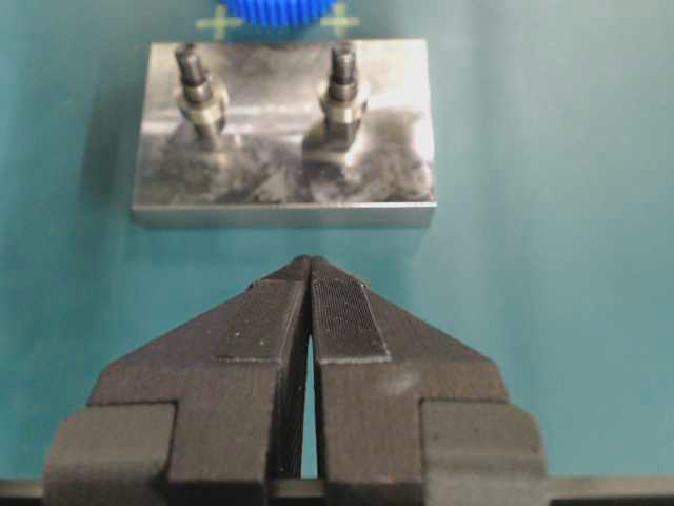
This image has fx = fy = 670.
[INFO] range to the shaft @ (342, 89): 30.7 centimeters
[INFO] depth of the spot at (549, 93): 37.2 centimeters
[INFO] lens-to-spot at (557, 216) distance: 34.2 centimeters
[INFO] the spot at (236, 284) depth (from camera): 33.3 centimeters
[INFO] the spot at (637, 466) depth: 29.4 centimeters
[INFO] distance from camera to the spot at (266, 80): 35.4 centimeters
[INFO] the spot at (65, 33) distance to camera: 40.2 centimeters
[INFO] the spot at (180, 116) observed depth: 34.7 centimeters
